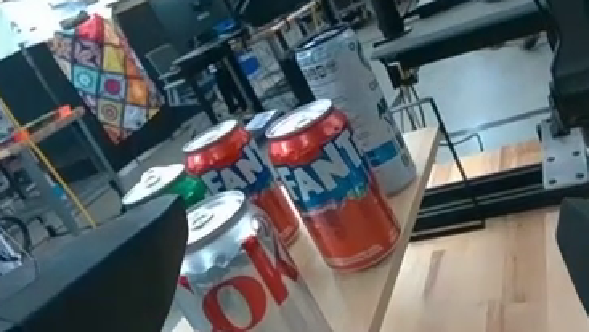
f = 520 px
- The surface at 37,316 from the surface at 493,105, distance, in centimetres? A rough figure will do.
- 310 centimetres.
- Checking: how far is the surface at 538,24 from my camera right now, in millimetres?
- 855 millimetres.
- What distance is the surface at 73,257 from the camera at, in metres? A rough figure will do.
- 0.08 metres.
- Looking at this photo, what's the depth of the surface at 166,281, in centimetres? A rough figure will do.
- 10 centimetres.
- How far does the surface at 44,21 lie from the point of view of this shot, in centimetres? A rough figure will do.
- 478 centimetres.
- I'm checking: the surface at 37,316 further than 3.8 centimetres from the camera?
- Yes.
